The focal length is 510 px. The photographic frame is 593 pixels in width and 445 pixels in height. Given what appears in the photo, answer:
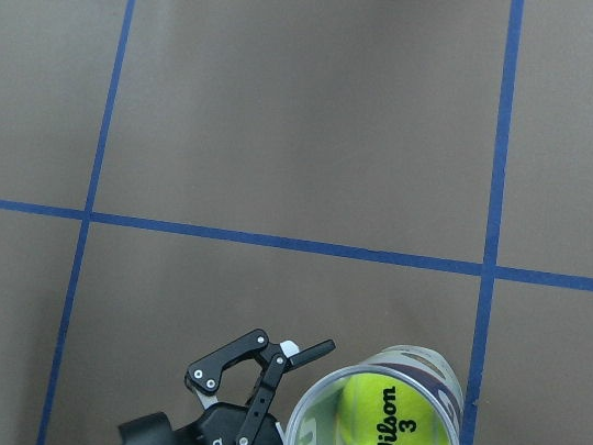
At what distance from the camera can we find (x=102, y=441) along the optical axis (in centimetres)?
48.9

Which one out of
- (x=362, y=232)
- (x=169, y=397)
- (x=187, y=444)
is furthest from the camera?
(x=169, y=397)

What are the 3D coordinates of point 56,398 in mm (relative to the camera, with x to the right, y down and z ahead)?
(-245, 180, 514)

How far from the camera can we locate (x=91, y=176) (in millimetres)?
545

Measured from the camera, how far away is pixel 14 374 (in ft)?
1.751

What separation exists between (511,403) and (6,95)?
2.049 feet

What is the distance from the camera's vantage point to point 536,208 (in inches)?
15.87

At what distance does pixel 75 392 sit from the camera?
0.508m

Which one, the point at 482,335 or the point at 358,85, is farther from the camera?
the point at 358,85

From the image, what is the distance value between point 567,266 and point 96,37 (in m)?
0.530

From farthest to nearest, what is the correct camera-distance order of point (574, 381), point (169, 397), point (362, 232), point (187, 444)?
point (169, 397)
point (362, 232)
point (574, 381)
point (187, 444)

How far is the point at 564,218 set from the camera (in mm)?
395

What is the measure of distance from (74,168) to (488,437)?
1.575 feet

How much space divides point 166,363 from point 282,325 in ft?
0.405

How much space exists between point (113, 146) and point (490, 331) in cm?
41.2

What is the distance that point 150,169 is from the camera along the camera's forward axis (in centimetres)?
52.3

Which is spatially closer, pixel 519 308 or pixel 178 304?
pixel 519 308

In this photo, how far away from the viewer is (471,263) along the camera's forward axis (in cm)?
41.1

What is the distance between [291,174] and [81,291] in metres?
0.253

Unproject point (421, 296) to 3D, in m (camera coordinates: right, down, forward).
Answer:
(0.104, 0.061, 0.419)

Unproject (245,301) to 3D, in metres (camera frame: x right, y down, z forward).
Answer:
(-0.047, 0.073, 0.467)

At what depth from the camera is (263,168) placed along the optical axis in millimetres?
483

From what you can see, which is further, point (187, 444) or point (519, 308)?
point (519, 308)
